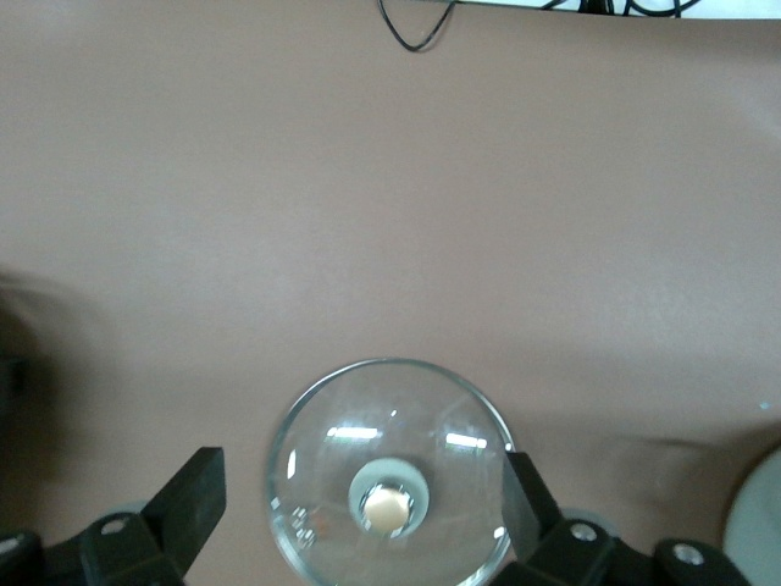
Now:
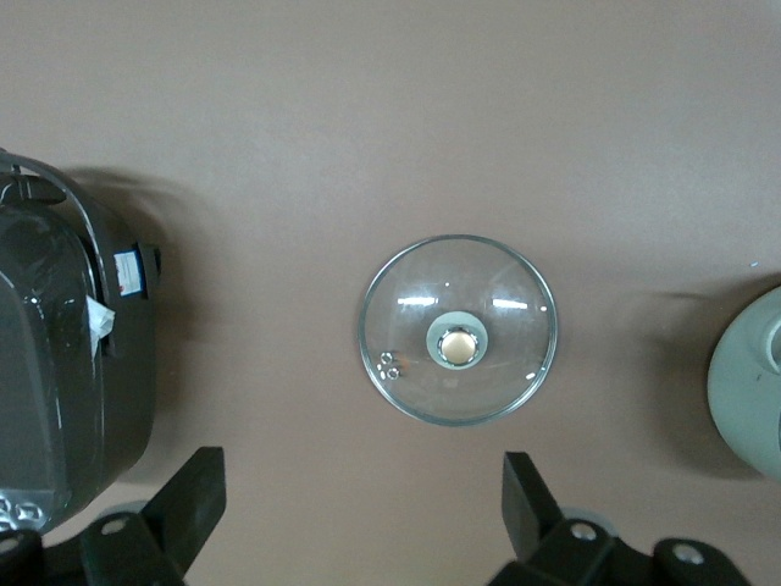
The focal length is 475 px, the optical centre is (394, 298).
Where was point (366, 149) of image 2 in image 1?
[288, 253]
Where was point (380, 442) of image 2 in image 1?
out of view
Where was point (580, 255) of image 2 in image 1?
[546, 388]
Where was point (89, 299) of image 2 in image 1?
out of view
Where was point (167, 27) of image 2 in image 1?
[73, 112]
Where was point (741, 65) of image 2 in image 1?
[718, 174]
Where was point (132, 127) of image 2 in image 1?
[16, 218]
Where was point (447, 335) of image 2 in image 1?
[373, 491]
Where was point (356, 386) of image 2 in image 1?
[261, 552]
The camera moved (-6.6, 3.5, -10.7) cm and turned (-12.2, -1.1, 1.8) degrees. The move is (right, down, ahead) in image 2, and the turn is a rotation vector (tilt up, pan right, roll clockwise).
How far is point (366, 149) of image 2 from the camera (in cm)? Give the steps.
Match in image 1: (288, 253)
Lens distortion: small
Corrected for the turn = (288, 253) rotated by (12.2, 1.1, -1.8) degrees = (290, 151)
Shift in x = 290 - 366 = -76 px
Pixels from centre = 290 - 394 = -104 px
Depth = (focal length * move right - pixels from centre * move ahead) / shift = (475 * (-6.6) - (-104) * (-10.7)) / (-76) = (-3135 - 1112.8) / (-76) = -4247.8 / (-76) = 55.9 cm
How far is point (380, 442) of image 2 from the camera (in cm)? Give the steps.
Match in image 1: out of view, so can't triangulate
Depth by eye: about 61.8 cm
